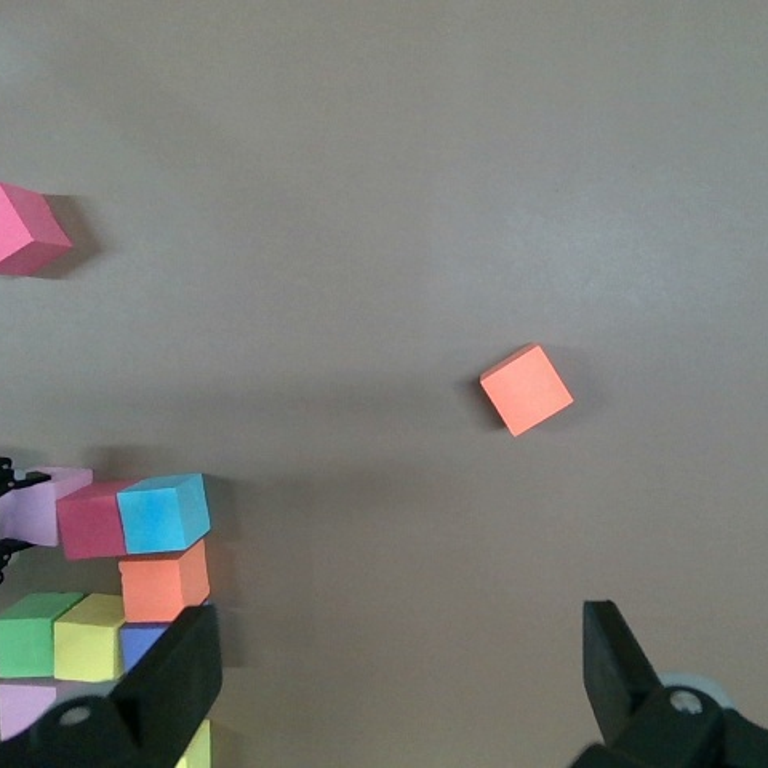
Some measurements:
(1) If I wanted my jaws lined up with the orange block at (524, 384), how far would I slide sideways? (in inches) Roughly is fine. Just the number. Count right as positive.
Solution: +3
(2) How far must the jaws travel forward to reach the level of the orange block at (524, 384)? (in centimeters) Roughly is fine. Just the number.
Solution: 39
